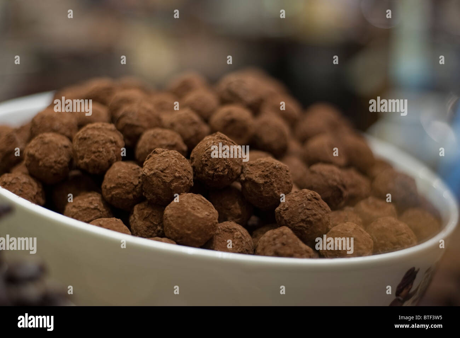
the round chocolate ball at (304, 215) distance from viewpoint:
32.5 cm
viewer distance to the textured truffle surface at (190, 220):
31.3 cm
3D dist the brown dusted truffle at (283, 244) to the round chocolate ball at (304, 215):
2.5 cm
